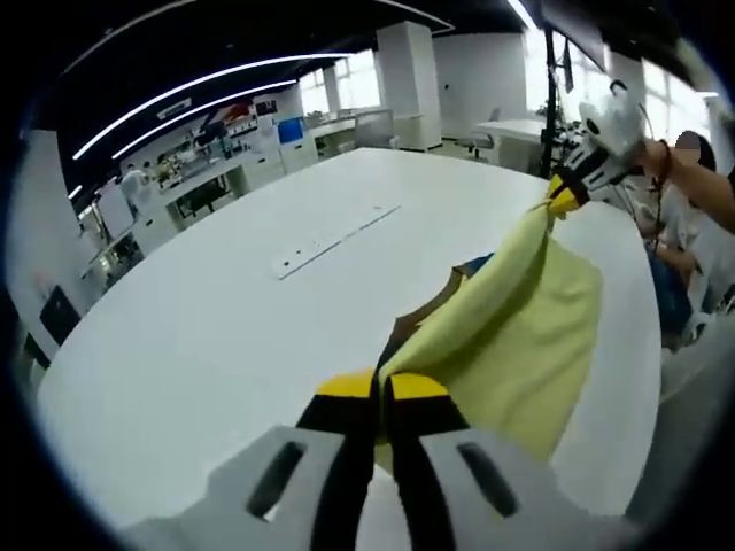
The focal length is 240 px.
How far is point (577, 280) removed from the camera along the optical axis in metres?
0.229

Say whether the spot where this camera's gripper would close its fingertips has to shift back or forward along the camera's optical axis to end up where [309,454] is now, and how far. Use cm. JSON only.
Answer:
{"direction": "back", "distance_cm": 7.3}

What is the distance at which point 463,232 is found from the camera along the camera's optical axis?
412mm

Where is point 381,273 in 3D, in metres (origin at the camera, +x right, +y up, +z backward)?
(0.004, -0.005, -0.353)

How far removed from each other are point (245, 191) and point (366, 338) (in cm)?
239.5

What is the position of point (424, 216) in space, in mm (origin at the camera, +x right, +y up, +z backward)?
(91, 108, -472)

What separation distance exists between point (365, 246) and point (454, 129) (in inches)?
205.35

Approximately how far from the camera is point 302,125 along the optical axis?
2.195m

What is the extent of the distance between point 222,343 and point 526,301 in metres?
0.388

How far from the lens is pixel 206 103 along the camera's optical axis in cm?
385.9

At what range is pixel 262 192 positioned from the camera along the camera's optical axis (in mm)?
787

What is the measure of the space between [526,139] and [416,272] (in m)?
2.041

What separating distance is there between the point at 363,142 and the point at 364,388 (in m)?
2.713

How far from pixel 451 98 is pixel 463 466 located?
5565 millimetres

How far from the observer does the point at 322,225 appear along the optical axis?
19.53 inches

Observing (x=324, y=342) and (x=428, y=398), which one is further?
(x=324, y=342)

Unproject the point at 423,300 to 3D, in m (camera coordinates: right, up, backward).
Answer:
(0.056, -0.038, -0.303)

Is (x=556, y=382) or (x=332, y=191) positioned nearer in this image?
(x=556, y=382)

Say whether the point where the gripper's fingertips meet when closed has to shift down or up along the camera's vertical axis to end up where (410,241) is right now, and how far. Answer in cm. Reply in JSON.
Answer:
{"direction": "up", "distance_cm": 9.9}

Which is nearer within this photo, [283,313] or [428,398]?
[428,398]

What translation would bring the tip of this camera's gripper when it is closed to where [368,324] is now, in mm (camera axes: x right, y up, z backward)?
(-10, -14, -160)

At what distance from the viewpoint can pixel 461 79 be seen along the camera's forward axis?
11.752ft

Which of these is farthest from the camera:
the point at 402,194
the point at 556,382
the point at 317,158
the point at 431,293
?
the point at 317,158

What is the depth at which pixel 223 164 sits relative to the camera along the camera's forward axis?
2.072m

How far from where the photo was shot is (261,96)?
189.09 inches

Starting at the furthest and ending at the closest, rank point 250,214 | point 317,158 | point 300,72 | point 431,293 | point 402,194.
1. point 300,72
2. point 317,158
3. point 250,214
4. point 402,194
5. point 431,293

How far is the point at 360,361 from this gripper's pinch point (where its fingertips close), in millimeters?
132
